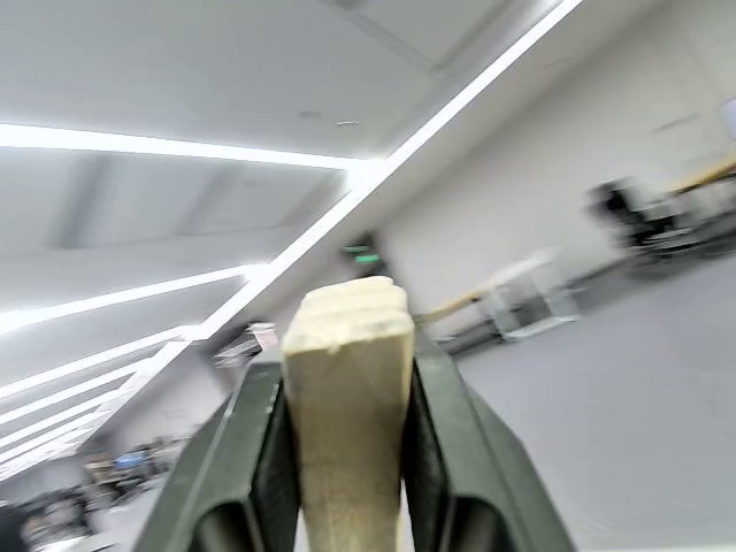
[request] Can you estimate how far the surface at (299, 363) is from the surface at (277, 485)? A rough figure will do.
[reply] About 0.02 m, straight-line.
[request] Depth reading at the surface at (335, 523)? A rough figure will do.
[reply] 0.08 m, roughly.
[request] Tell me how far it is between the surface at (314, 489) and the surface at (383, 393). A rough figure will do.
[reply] Somewhere around 0.03 m.
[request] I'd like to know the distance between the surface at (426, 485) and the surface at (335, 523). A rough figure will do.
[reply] Around 0.03 m, point to point.
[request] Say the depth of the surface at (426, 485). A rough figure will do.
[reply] Looks like 0.06 m.
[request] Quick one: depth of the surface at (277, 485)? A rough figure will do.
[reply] It's roughly 0.06 m from the lens.
